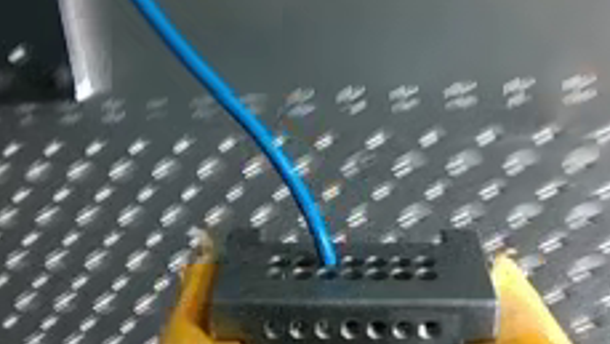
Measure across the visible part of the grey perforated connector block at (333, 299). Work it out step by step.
Physical span ≈ 3.9 cm
Endpoints: (214, 298), (494, 301)
Span in the image = sqrt((494 - 214)^2 + (301 - 298)^2) = 280 px
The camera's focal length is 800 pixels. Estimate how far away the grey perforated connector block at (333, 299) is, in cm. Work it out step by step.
Depth = focal length * physical span / span in the image = 800 * 3.9 / 280 = 11.1 cm
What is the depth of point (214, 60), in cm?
30.3
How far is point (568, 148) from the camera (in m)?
0.276
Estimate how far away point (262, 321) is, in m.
0.113
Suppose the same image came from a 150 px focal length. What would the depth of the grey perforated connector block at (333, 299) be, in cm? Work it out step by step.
Depth = focal length * physical span / span in the image = 150 * 3.9 / 280 = 2.1 cm
